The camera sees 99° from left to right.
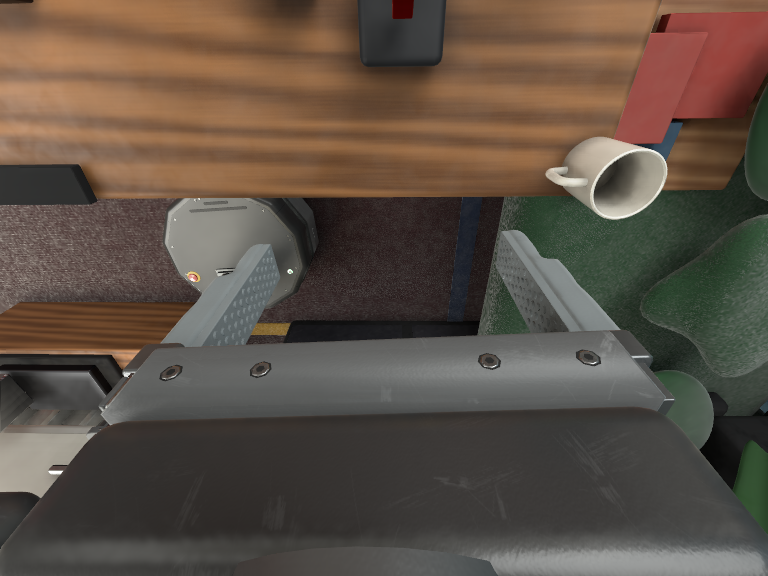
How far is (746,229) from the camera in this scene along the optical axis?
73.5 centimetres

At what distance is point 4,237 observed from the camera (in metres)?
1.44

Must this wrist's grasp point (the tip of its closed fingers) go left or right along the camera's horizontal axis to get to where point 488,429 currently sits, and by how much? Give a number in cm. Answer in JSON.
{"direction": "right", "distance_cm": 1.8}

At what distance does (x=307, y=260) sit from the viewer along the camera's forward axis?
1.22 meters

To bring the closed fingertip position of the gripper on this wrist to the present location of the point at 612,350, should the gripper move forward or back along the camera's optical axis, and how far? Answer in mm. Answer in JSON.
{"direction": "back", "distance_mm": 92}

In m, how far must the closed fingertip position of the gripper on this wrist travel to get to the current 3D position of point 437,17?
0.36

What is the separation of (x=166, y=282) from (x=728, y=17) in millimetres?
1993

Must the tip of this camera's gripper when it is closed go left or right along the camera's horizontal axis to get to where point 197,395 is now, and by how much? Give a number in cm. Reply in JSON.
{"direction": "left", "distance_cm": 3.9}

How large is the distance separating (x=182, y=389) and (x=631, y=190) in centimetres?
57.4

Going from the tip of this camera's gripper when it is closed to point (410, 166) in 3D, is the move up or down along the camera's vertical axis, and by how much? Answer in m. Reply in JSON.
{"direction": "up", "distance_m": 0.171}

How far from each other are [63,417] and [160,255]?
1.12 metres

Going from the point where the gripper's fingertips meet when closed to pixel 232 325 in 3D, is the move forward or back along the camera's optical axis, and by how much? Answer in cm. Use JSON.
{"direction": "back", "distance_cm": 4.4}

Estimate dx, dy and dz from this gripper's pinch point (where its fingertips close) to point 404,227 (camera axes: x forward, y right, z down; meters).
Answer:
(1.213, 0.086, -0.239)

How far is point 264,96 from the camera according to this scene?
17.94 inches

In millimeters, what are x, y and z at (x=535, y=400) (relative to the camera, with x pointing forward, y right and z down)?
(62, 29, 21)

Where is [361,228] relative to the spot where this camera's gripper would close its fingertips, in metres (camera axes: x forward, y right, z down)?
(1.219, -0.096, -0.236)

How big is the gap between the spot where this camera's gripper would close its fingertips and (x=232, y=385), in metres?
0.11

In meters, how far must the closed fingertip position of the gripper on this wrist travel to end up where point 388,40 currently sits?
0.35

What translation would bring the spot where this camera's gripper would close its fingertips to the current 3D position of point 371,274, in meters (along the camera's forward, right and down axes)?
(1.345, -0.058, -0.046)

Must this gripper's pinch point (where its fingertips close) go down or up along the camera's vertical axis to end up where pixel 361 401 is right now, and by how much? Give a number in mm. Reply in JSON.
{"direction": "down", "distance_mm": 39}
